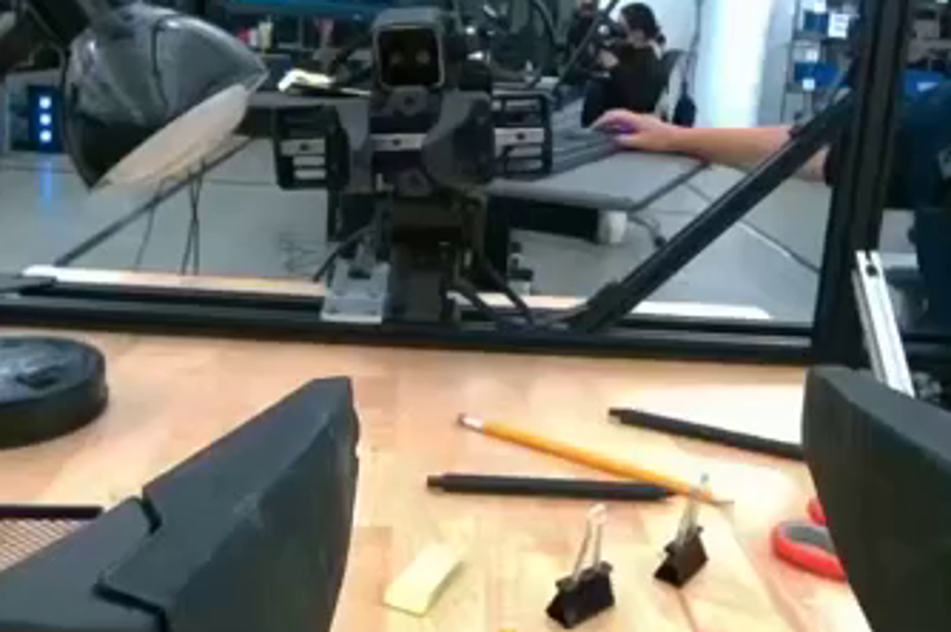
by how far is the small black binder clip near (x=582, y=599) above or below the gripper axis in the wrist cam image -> Down by 247 millimetres.
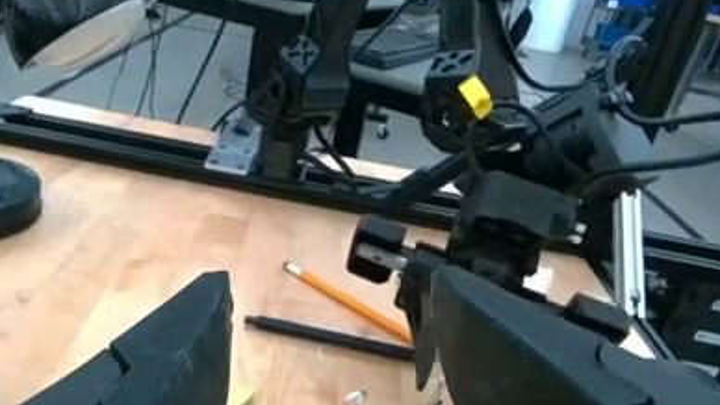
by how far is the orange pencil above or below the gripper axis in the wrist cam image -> Down by 216 millimetres.
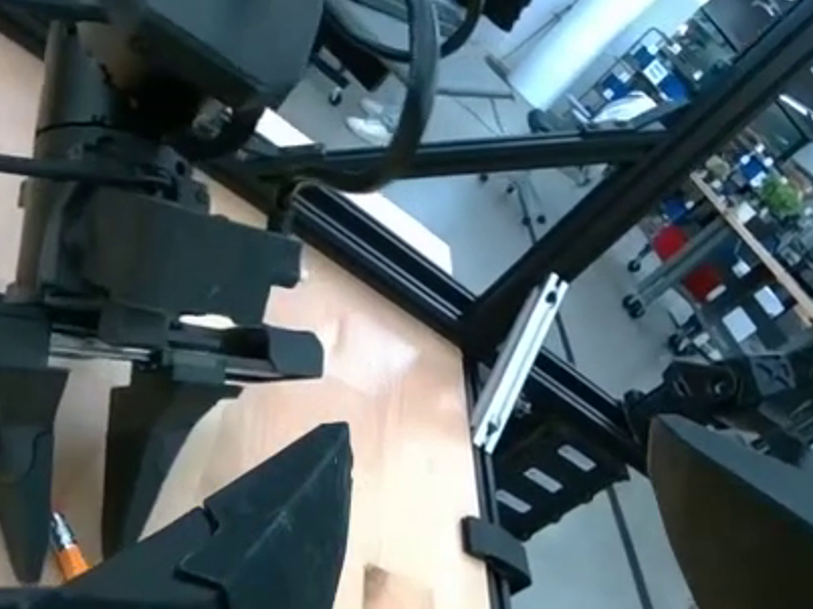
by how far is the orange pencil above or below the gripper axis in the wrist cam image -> Down by 99 millimetres.
